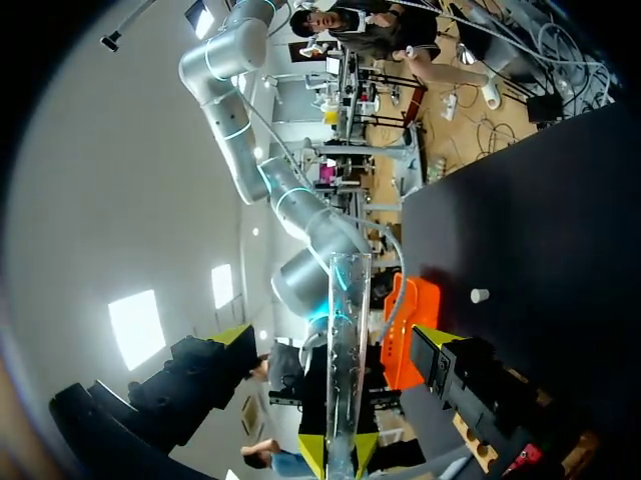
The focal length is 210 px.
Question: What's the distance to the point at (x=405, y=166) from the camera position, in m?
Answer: I'd say 2.161 metres.

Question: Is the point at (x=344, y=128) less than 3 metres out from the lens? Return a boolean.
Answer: false

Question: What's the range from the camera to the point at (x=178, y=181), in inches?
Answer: Somewhere near 74.3 inches.

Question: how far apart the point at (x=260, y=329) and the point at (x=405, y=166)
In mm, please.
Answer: 4289 millimetres

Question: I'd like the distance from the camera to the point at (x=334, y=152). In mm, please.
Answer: Maybe 2199 millimetres.

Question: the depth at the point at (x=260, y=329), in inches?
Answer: Roughly 173.6 inches from the viewpoint.

